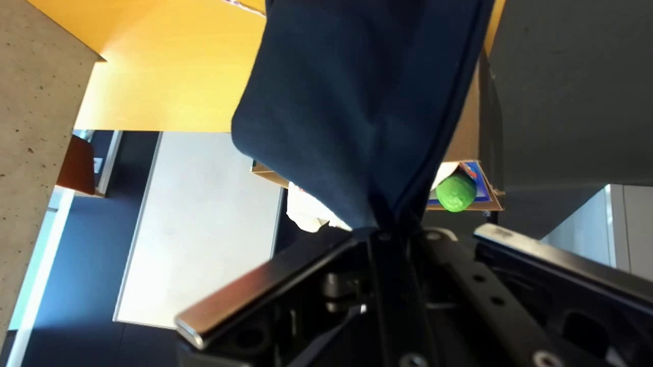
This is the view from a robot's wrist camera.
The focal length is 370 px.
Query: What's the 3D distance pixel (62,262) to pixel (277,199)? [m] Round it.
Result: 2.02
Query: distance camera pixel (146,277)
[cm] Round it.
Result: 281
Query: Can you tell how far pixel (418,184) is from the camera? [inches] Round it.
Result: 6
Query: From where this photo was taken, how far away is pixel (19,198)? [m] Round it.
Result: 0.80
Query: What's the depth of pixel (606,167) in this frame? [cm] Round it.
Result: 280
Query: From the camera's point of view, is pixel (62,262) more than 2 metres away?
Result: Yes
